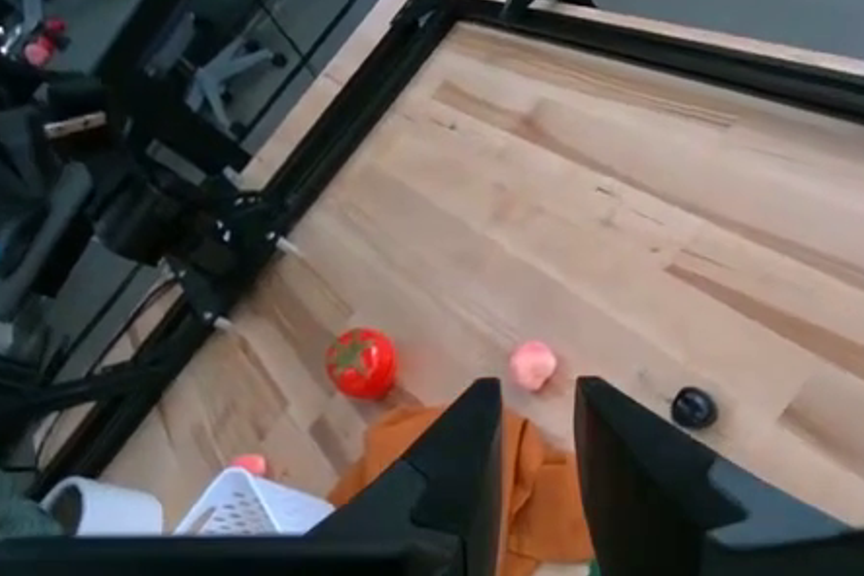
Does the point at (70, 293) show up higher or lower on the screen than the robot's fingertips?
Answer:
higher
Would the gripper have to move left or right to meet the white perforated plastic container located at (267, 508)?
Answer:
left
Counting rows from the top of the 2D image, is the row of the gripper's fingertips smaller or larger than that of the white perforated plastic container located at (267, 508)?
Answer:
smaller
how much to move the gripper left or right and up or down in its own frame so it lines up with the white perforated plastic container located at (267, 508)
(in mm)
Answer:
left by 144, then down by 201
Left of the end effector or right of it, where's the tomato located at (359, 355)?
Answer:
left
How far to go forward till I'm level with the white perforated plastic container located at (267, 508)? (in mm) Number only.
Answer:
215
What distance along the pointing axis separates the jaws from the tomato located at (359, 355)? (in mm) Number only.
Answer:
336
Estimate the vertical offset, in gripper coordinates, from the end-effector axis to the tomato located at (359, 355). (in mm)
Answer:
down by 156
